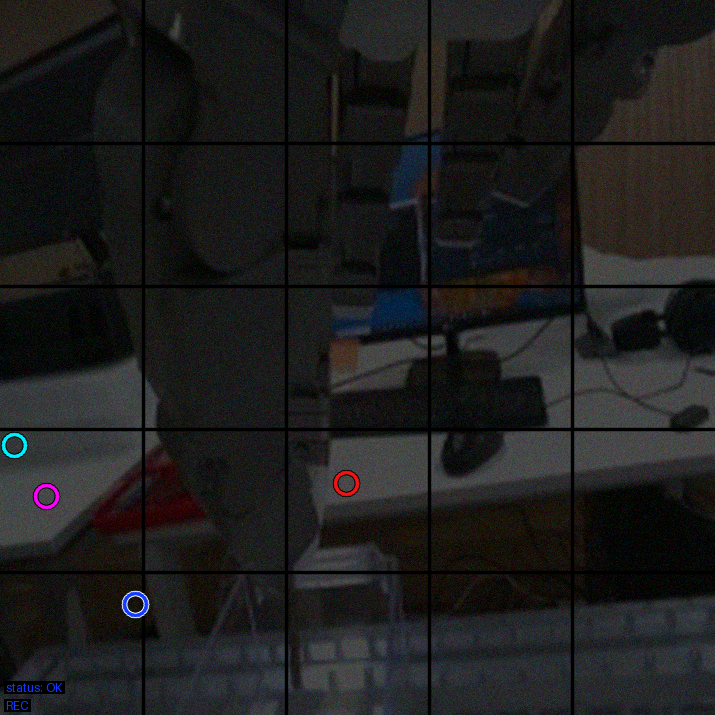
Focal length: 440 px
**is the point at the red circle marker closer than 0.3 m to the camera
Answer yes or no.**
no

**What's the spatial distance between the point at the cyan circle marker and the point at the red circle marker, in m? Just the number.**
0.850

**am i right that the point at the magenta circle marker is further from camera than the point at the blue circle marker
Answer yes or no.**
no

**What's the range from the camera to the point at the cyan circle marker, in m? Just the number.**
0.999

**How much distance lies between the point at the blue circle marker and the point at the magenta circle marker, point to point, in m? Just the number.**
1.282

